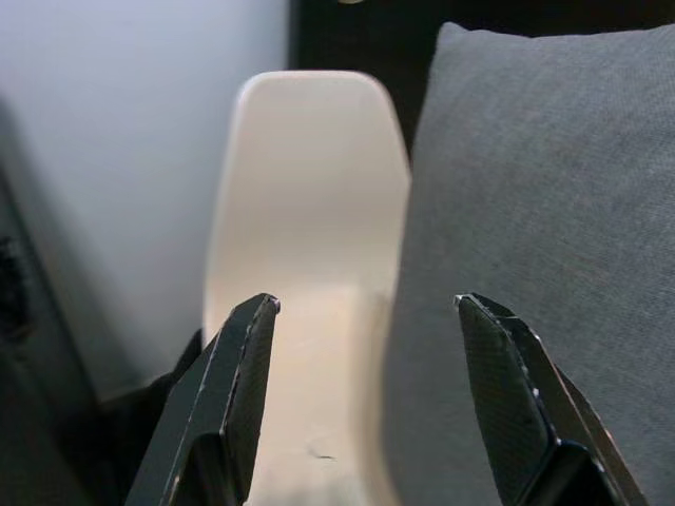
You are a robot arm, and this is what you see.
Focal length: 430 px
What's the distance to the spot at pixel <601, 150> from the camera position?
approximately 176 mm

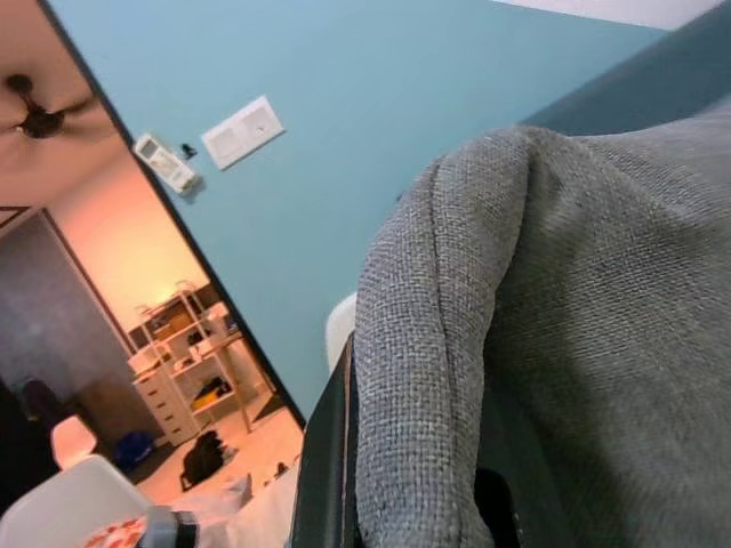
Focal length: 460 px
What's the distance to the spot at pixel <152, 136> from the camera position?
approximately 921 mm

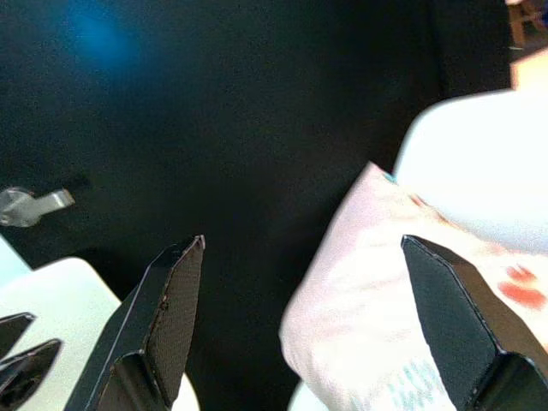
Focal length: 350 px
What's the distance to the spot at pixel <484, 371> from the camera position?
approximately 72 mm

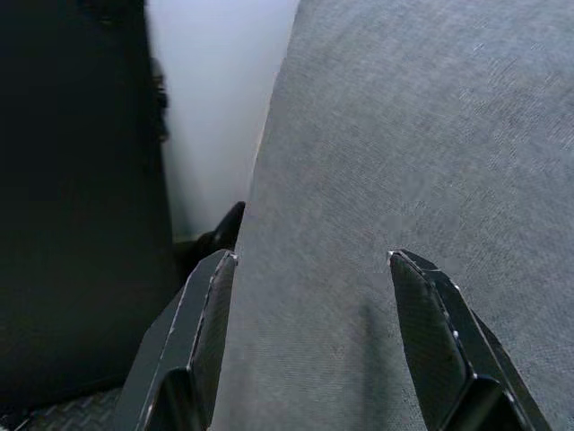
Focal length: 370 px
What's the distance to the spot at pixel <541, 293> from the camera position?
approximately 125 mm

